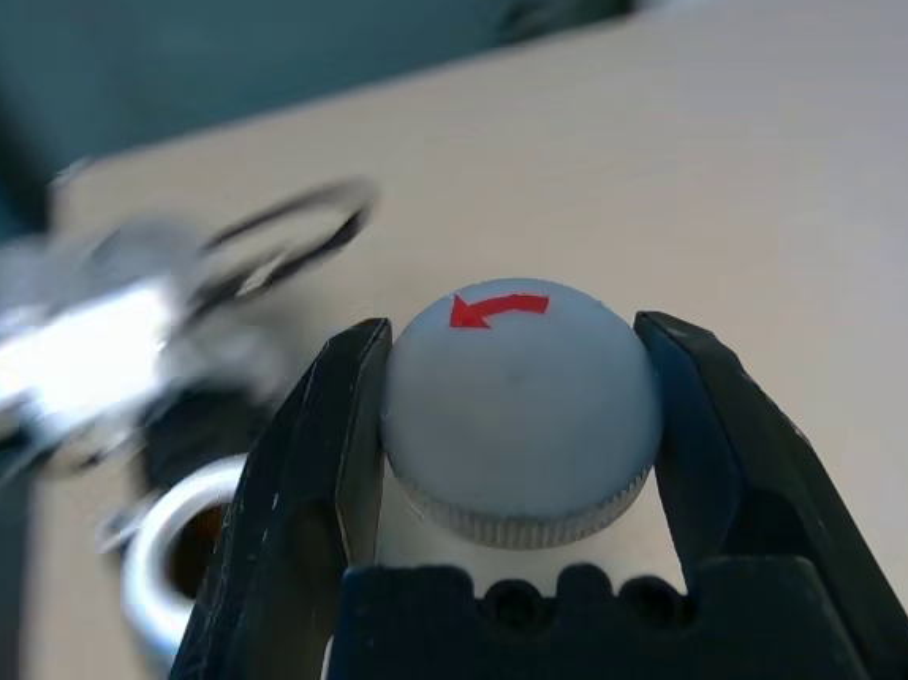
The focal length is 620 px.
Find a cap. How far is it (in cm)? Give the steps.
Position in the image: (522, 413)
Endpoints: (382, 414), (660, 414)
Size in the image = 660 − 382 = 278 px
Actual size ≈ 4.7 cm
Depth = focal length × actual size ÷ size in the image = 620 × 4.7 ÷ 278 = 10.5 cm
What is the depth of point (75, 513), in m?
0.332
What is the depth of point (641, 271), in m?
0.440
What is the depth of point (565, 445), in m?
0.100
